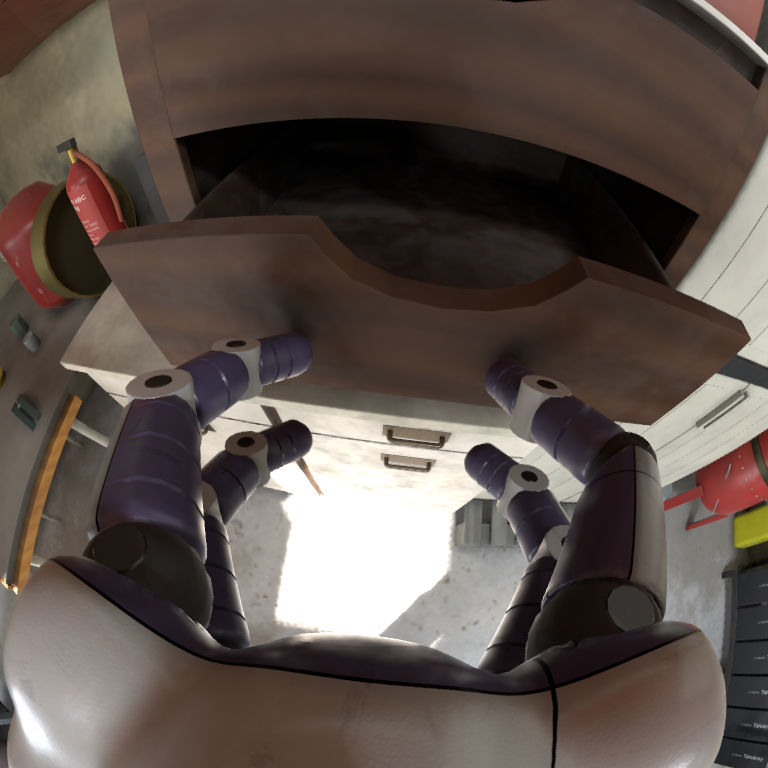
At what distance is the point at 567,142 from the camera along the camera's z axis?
160 millimetres

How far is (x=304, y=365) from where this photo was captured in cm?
18.3

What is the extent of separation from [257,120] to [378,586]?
129.6 cm

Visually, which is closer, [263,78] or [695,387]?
[263,78]

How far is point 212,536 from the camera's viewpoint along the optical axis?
117 mm

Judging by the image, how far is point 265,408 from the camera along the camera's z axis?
579 millimetres

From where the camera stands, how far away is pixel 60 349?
1.922 ft

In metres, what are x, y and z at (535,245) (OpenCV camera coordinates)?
(0.183, -0.167, 0.351)

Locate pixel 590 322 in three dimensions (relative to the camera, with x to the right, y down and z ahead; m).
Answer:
(0.111, -0.033, 0.154)

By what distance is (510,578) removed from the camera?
3.558 ft

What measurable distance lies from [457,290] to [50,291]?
1076 millimetres

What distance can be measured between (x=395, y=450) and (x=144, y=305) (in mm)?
531

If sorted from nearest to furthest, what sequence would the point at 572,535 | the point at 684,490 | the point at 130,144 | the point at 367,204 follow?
the point at 572,535, the point at 367,204, the point at 130,144, the point at 684,490

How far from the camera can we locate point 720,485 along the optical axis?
2.775ft

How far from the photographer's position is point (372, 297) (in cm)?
16.5

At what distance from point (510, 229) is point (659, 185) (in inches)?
8.52

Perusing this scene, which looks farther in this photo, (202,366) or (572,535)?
(202,366)

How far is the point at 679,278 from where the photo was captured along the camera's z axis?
8.92 inches

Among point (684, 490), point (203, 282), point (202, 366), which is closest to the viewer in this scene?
point (202, 366)

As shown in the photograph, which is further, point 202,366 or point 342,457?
point 342,457

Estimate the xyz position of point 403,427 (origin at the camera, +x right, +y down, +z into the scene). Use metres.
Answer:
(0.032, 0.072, 0.546)

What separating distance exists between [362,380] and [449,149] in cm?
43.2

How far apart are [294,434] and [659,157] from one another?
1.067 ft
